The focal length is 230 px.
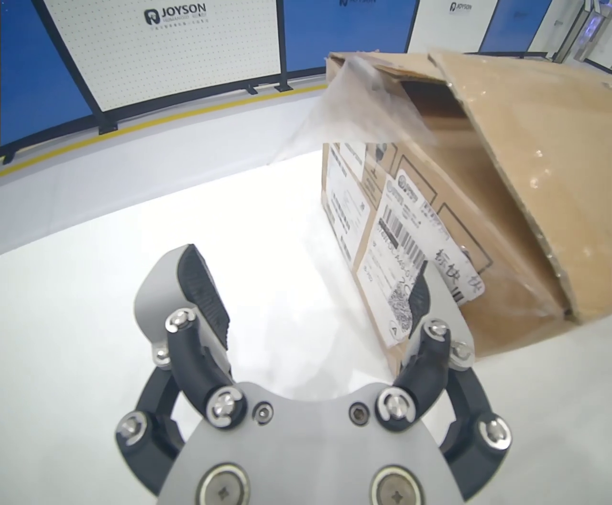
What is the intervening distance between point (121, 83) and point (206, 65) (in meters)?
0.627

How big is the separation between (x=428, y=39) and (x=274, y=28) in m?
1.930

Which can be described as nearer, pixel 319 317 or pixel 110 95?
pixel 319 317

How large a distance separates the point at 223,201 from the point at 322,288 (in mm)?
186

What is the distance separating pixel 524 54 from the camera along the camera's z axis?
3442 millimetres

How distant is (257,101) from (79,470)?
7.759 feet

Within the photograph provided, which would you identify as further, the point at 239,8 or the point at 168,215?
the point at 239,8

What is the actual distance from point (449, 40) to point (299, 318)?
13.100ft

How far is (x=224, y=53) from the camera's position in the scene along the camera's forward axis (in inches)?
67.71

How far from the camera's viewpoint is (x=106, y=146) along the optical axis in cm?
151.8

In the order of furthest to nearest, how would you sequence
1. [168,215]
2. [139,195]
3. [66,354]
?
[139,195] → [168,215] → [66,354]

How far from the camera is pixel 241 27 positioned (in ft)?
5.418

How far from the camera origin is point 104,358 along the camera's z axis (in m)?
0.201

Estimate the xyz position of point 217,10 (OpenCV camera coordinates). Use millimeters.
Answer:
(-680, -1737, 1501)

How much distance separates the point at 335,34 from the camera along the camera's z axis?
2008 mm

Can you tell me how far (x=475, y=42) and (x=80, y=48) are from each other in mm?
4323

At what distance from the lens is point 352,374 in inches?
8.30

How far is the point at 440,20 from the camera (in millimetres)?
2358

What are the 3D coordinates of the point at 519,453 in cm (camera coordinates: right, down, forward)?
(18.0, 17.4, 17.3)

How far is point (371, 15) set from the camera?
2016 millimetres

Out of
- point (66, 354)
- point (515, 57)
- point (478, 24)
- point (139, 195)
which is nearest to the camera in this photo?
point (66, 354)

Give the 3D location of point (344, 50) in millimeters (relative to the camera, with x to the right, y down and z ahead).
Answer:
(318, -1994, 2163)

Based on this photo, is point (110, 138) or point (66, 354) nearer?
point (66, 354)
